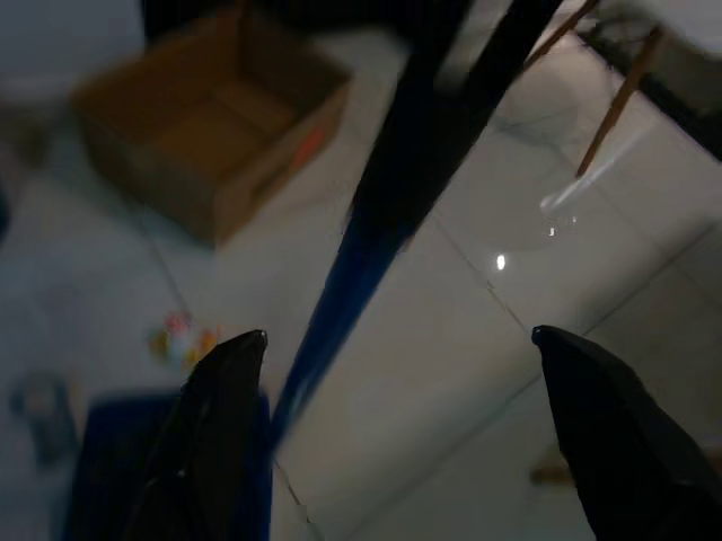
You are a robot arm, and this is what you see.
please estimate depth for the surface at (188, 399)
(in mm) A rough figure will do. Answer in a sentence.
Relative to the camera, the surface at (188, 399) sits at a depth of 80 mm.
What's the camera depth reading for the surface at (184, 29) in mm? A rough figure will do. Answer in a sentence.
From where the picture was taken, the surface at (184, 29) is about 952 mm away.
Do you think the surface at (219, 396) or the surface at (339, 121) is closer to the camera? Answer in a sentence.
In this photo, of the surface at (219, 396) and the surface at (339, 121), the one closer to the camera is the surface at (219, 396).
quick q: the surface at (588, 152) farther from cam than the surface at (120, 176)?
yes
Under 1000 mm from the camera, the surface at (394, 422)?
yes
